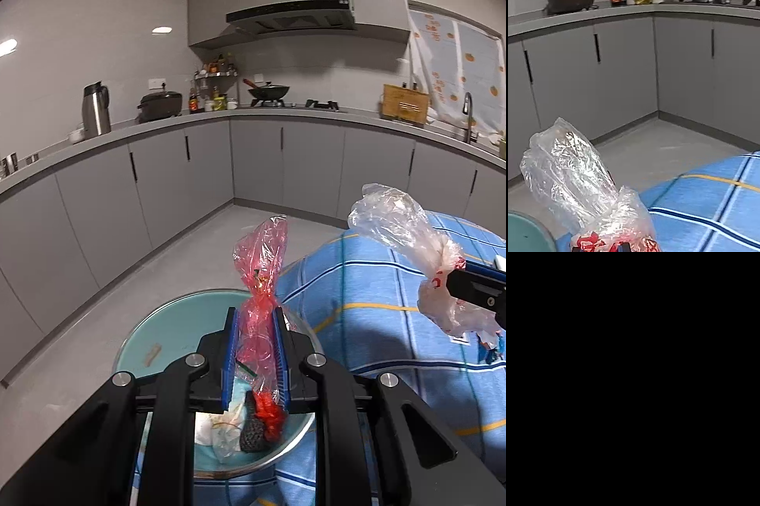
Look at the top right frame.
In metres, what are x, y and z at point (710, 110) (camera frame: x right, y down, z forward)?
(0.451, -0.102, 1.668)

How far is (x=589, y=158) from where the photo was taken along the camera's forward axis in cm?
15.2

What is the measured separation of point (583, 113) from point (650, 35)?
0.648 meters

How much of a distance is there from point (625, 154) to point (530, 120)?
0.569 m

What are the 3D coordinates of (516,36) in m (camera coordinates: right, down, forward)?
(-0.488, -0.409, 1.145)

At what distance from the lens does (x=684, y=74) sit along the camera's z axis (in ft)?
5.632

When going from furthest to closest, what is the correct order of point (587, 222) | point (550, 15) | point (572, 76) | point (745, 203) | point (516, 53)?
point (550, 15) → point (572, 76) → point (516, 53) → point (745, 203) → point (587, 222)

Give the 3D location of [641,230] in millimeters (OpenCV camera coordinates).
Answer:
(4, 47, 126)

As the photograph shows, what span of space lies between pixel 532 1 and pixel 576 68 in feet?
2.325

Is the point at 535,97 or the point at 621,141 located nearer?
the point at 535,97

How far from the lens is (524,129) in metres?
1.298

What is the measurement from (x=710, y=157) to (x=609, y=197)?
4.867 ft

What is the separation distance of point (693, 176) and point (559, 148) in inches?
9.54

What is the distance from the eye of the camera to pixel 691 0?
173.4 cm

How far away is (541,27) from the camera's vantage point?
120.1 cm

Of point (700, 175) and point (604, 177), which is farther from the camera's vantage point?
point (700, 175)

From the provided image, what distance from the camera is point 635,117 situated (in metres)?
1.835

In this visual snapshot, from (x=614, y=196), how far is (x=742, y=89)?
147.3cm

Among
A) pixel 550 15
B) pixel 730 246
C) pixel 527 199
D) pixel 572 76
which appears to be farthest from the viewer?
pixel 550 15

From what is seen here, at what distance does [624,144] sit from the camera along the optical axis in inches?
67.50

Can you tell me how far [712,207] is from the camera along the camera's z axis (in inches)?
11.70

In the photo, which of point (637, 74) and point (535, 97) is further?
point (637, 74)

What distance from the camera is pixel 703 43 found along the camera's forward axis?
1539mm
